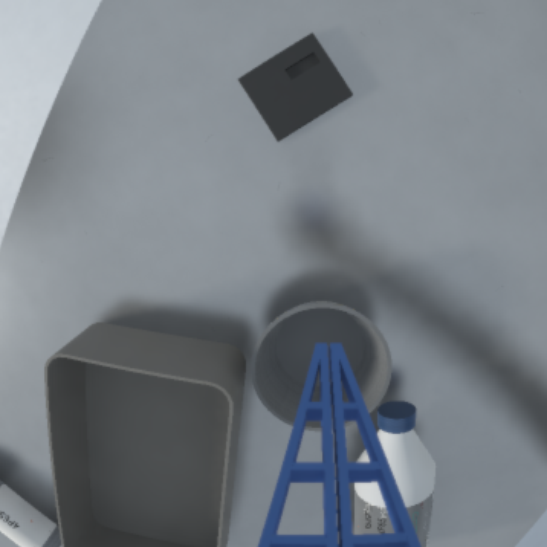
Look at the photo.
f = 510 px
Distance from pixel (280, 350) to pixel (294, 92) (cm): 20.0
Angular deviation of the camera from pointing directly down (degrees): 14
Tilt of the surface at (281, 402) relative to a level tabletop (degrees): 76
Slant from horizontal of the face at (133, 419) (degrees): 0
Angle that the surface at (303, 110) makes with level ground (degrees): 0
